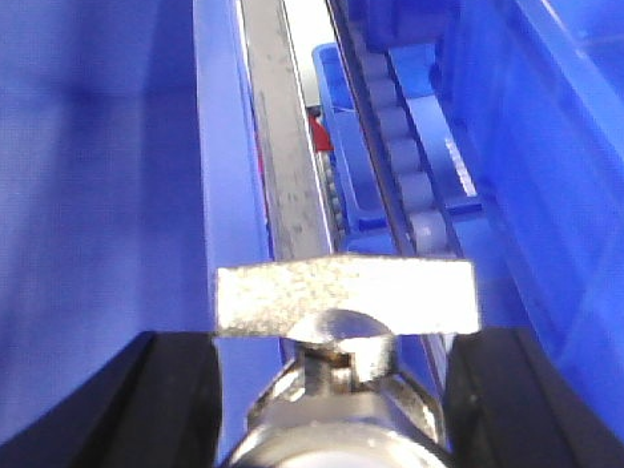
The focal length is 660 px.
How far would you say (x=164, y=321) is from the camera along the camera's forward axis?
0.403 metres

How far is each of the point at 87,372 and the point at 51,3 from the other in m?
0.250

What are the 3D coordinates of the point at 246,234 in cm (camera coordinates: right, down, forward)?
(-2.0, 0.0, 19.7)

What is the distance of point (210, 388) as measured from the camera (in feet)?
0.348

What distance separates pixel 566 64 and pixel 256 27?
294mm

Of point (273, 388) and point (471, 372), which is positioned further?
point (273, 388)

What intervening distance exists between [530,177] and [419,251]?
9.7 centimetres

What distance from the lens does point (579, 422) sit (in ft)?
0.277

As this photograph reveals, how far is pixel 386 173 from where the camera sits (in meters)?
0.481

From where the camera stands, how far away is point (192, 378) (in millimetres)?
98

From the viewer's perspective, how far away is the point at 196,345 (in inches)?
4.13

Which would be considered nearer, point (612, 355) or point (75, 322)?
point (612, 355)

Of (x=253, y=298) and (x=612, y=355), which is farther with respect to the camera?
(x=612, y=355)

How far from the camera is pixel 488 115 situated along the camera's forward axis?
41.9cm

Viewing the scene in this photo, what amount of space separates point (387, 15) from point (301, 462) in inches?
19.24

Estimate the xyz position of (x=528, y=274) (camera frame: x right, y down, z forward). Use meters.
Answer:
(0.132, 0.025, 0.402)

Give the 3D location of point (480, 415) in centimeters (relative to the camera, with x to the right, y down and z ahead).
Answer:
(2.2, 2.3, 8.7)

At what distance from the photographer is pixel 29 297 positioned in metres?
0.423

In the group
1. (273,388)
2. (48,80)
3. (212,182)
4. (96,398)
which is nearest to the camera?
(96,398)

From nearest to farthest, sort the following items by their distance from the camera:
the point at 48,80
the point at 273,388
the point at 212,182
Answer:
the point at 273,388
the point at 212,182
the point at 48,80

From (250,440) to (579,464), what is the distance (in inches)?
1.74

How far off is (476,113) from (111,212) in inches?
10.30

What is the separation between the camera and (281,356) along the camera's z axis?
163mm
